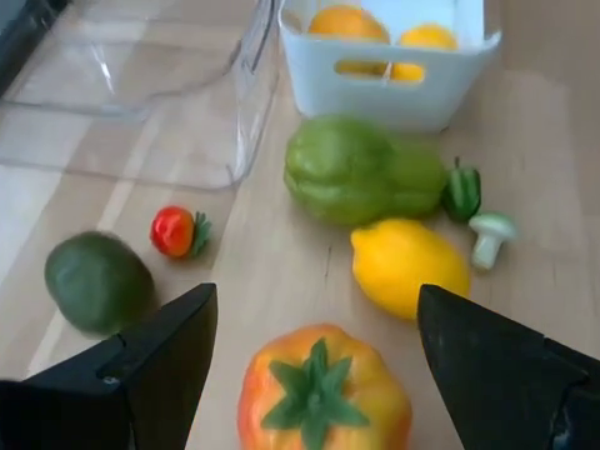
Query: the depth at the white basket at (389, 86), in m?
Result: The camera is separated from the white basket at (389, 86) by 0.274 m.
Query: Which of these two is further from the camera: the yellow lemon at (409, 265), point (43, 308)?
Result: Comparing point (43, 308) and the yellow lemon at (409, 265), the more distant object is point (43, 308).
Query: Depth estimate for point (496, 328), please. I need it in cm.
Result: Along the camera's viewing axis, point (496, 328) is 7.9 cm out.
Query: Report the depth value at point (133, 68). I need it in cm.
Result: From where the picture was taken, point (133, 68) is about 36.0 cm away.
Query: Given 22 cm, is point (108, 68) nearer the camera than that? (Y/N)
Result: N.
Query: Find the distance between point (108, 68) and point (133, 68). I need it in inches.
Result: Going straight from point (108, 68) to point (133, 68) covers 0.9 in.
